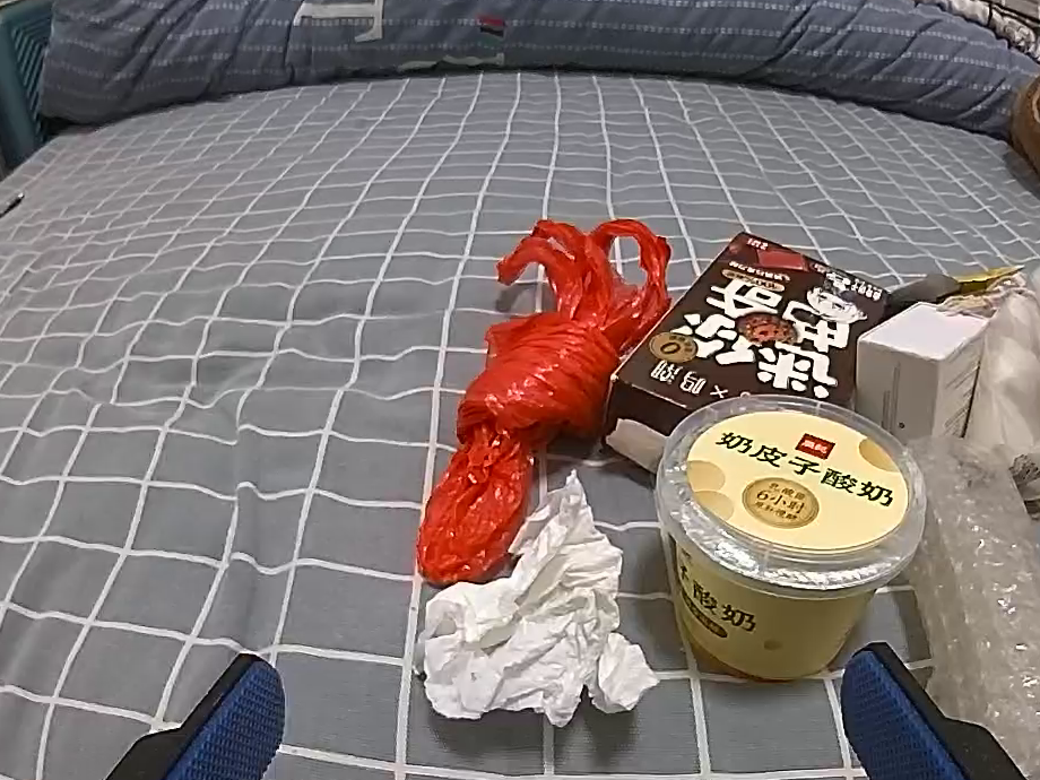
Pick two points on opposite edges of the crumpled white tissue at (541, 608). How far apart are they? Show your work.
Physical size: about 6.6 cm
Edges: (420, 643), (618, 587)
Apparent size = sqrt((618 - 420)^2 + (643 - 587)^2) = 206 px
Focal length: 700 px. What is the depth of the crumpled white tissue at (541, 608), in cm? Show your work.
Depth = focal length * physical size / apparent size = 700 * 6.6 / 206 = 22.4 cm
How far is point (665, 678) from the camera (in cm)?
22.7
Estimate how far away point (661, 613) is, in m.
0.249
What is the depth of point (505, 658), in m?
0.205
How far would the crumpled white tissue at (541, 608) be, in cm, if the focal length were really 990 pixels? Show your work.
Depth = focal length * physical size / apparent size = 990 * 6.6 / 206 = 31.7 cm
